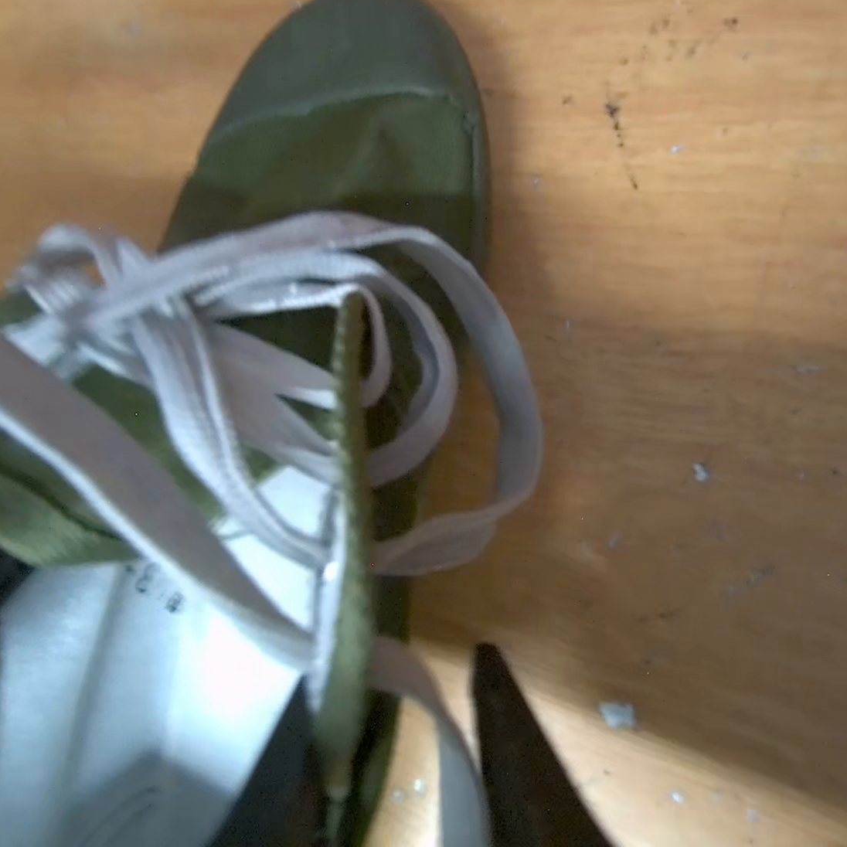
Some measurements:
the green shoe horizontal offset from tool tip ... 3.9 centimeters to the left
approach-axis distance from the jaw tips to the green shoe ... 1.8 centimeters
